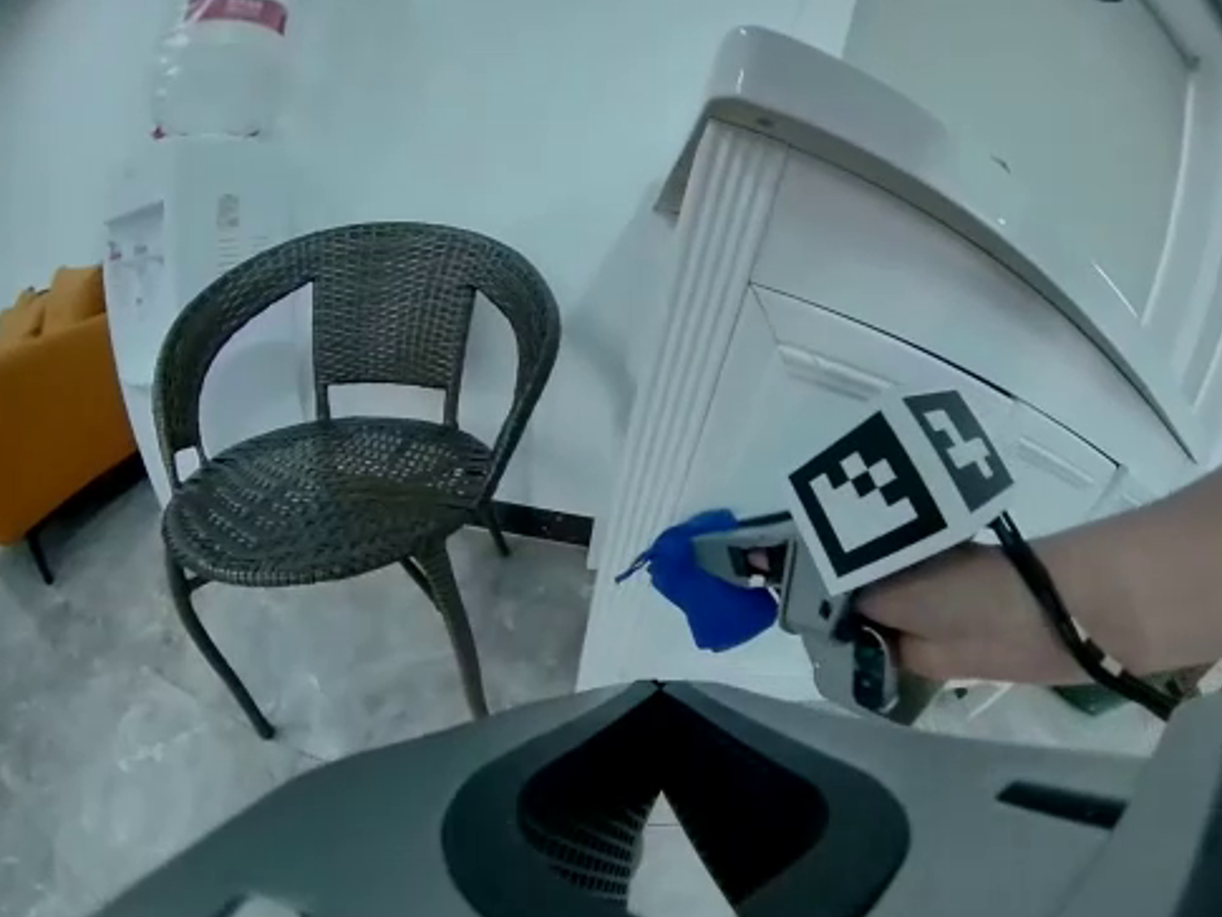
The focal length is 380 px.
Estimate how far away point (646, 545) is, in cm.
34.0
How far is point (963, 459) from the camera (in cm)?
12.7
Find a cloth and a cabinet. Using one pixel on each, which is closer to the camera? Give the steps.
Cloth: pixel (699, 580), depth ~ 29.2 cm
Cabinet: pixel (920, 369), depth ~ 26.3 cm
Comparison: 26.3 < 29.2
Answer: cabinet
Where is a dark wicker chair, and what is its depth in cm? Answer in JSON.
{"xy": [354, 454], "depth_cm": 42.7}
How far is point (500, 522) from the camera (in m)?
0.896
